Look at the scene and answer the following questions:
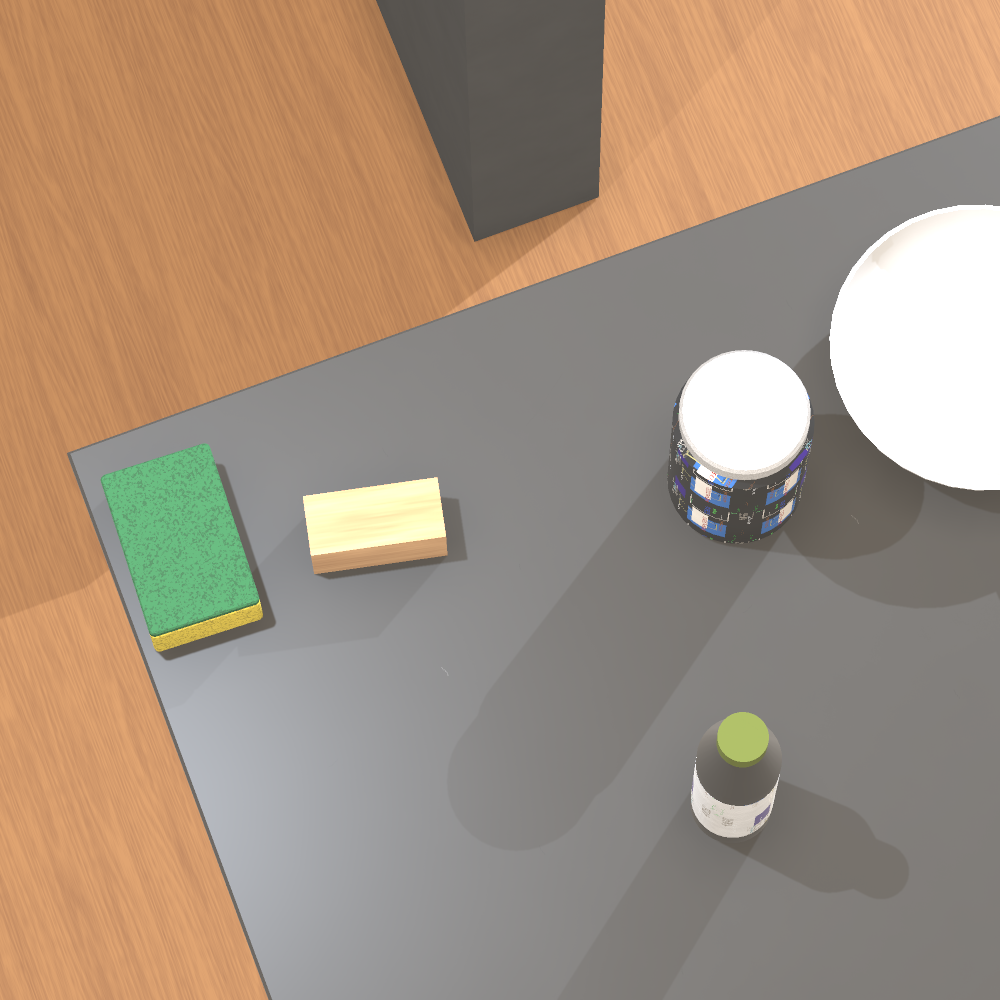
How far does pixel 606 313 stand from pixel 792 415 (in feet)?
0.690

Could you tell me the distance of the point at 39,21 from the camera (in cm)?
366.6

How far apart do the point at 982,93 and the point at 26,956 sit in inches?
43.43

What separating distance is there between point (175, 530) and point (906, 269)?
495 mm

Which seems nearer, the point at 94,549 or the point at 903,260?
the point at 903,260

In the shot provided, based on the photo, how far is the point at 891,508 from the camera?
2649 mm

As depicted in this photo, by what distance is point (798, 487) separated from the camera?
102.04 inches

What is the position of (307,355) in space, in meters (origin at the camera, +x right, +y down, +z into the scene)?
(-0.164, -0.123, 3.569)

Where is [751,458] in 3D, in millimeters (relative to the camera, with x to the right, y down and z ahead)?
(151, -25, 2515)

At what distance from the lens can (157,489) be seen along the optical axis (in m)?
2.615

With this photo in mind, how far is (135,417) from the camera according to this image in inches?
139.89

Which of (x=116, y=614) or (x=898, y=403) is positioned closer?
(x=898, y=403)

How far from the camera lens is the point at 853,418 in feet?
8.587

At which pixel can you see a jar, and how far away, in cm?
[740, 446], 251.8 cm

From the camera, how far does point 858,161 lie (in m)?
3.618

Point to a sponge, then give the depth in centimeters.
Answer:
(182, 547), 260.3 centimeters

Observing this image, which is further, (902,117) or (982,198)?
(902,117)

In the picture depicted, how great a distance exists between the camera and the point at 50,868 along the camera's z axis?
135.23 inches

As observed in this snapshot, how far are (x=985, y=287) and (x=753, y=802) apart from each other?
0.405 meters
